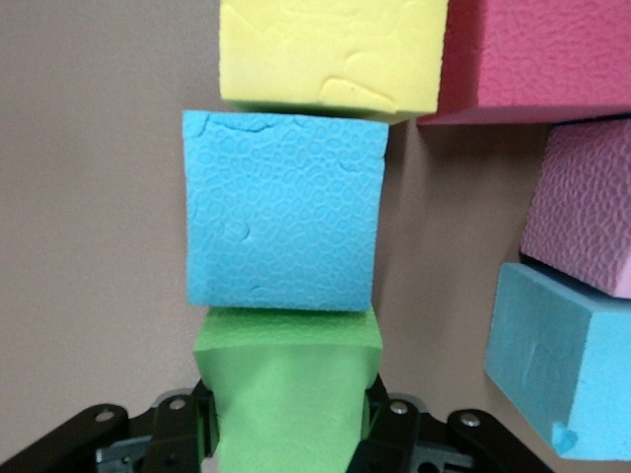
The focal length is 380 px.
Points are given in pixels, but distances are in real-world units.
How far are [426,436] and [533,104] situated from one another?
101 millimetres

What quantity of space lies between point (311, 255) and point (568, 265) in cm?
10.7

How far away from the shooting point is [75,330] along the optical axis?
7.21 inches

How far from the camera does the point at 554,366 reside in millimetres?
145

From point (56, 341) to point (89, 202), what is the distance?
0.07 m

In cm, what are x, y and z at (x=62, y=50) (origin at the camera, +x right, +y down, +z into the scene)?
(-10.5, -7.8, 15.6)

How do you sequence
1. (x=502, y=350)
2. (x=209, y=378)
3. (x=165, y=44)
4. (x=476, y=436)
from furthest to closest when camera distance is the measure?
(x=502, y=350) → (x=165, y=44) → (x=209, y=378) → (x=476, y=436)

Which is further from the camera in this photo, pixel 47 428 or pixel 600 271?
pixel 47 428

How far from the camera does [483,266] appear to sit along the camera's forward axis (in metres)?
0.19

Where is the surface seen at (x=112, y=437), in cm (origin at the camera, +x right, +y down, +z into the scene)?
(-5.7, 5.5, 10.5)

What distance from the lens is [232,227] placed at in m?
0.11

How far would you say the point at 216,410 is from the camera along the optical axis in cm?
12.7

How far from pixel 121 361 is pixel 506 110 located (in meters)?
0.20

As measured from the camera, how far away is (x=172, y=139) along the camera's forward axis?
166 mm

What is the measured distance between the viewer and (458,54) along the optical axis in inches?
4.74

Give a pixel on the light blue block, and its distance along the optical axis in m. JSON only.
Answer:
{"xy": [284, 212], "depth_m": 0.113}

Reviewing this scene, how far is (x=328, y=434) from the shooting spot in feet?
0.43

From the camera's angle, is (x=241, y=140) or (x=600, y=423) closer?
(x=241, y=140)
